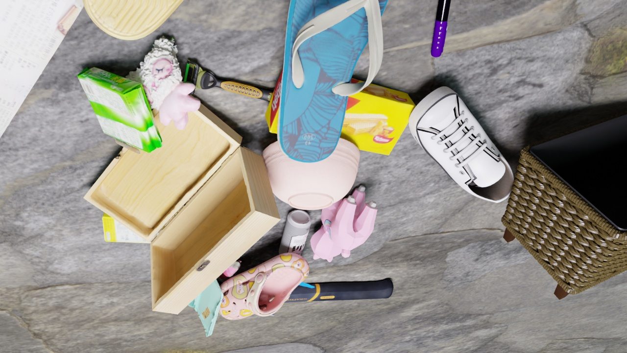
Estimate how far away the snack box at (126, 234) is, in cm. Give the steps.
Opposite edges: (103, 214), (149, 243)
True size parallel to the image plane ≈ 9.3 cm
Size in the image = sqrt((149 - 103)^2 + (243 - 214)^2) = 54 px
Focal length ≈ 450 px
Depth = focal length * true size / size in the image = 450 * 9.3 / 54 = 77.5 cm
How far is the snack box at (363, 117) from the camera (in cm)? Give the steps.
Opposite edges: (269, 99), (406, 126)
True size parallel to the image plane ≈ 19.8 cm
Size in the image = sqrt((406 - 269)^2 + (126 - 99)^2) = 140 px
Depth = focal length * true size / size in the image = 450 * 19.8 / 140 = 63.6 cm
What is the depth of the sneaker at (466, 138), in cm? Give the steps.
Opposite edges: (424, 97), (501, 201)
True size parallel to the image plane ≈ 19.5 cm
Size in the image = sqrt((501 - 424)^2 + (201 - 97)^2) = 129 px
Depth = focal length * true size / size in the image = 450 * 19.5 / 129 = 68.0 cm
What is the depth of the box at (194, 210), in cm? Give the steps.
Opposite edges: (151, 302), (272, 191)
True size parallel to the image plane ≈ 24.1 cm
Size in the image = sqrt((272 - 151)^2 + (302 - 191)^2) = 164 px
Depth = focal length * true size / size in the image = 450 * 24.1 / 164 = 66.1 cm
